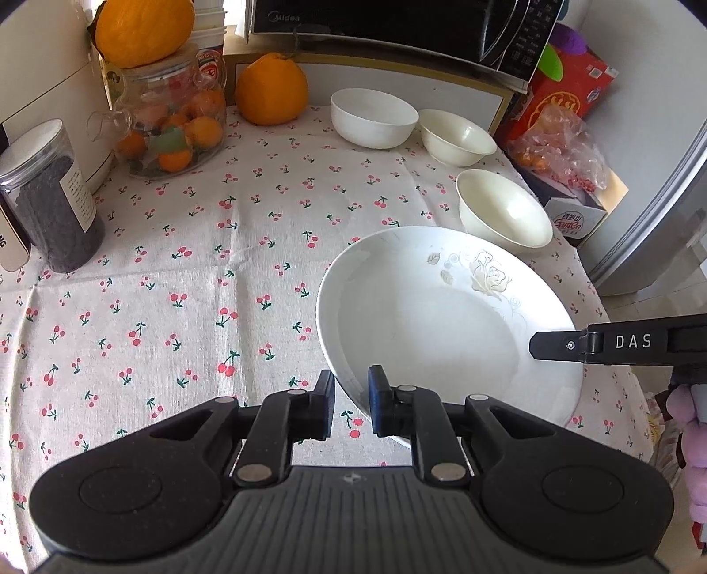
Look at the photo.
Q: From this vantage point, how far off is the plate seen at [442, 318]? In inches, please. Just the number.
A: 8.6
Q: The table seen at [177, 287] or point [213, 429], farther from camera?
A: table seen at [177, 287]
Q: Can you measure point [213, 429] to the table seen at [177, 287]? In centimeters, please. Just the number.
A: 18.7
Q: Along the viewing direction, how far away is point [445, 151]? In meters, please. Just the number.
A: 0.369
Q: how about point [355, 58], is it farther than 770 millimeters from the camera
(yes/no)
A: no
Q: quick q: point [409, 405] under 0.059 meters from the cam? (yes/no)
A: no
